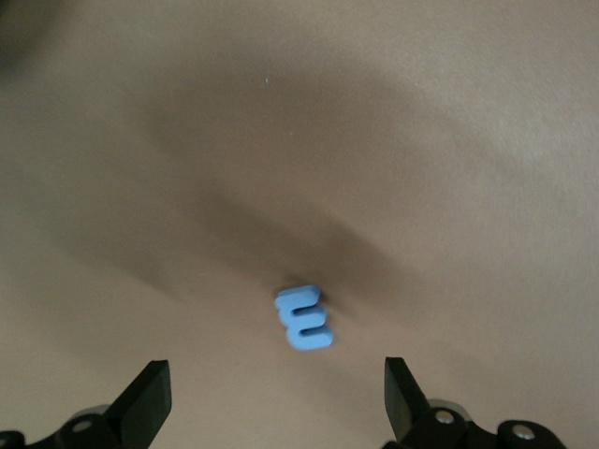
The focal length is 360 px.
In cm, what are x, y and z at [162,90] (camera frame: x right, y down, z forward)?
(-6.9, -6.8, 17.7)

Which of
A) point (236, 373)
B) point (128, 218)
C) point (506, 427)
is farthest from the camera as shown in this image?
point (236, 373)

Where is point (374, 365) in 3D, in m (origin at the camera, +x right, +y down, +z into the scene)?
(0.043, 0.081, 0.213)

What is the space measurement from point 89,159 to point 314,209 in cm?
12.5

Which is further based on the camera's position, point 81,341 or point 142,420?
point 81,341

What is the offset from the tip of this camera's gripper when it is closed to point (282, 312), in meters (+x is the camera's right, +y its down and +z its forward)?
(-0.001, -0.015, 0.041)

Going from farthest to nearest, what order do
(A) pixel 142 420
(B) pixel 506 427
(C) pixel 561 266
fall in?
(C) pixel 561 266
(A) pixel 142 420
(B) pixel 506 427

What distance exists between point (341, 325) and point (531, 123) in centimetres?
13.8

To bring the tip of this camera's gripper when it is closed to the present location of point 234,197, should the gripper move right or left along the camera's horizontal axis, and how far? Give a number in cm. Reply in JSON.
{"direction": "left", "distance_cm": 2.5}

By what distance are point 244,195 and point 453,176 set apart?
103 millimetres

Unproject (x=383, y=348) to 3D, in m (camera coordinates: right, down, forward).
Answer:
(0.046, 0.069, 0.208)

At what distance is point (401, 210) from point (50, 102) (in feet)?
0.624

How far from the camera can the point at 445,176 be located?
0.171 meters

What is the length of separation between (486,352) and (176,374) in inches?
7.56

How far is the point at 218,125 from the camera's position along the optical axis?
0.588 ft

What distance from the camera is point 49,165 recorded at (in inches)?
7.93

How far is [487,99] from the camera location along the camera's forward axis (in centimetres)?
15.7

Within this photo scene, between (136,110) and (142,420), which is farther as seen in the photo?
(136,110)

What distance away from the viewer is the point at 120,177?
0.646 feet

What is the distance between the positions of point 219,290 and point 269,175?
0.076 meters

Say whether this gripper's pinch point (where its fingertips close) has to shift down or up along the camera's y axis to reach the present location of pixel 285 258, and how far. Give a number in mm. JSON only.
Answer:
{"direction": "up", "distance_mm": 46}

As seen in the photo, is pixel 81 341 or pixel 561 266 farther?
pixel 81 341

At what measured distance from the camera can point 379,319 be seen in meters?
0.202

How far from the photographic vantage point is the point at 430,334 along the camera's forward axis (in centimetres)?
20.0

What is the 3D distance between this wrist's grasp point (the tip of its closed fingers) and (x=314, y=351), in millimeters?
56

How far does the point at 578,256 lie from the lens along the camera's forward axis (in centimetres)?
17.3

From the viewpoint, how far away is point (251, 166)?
0.184m
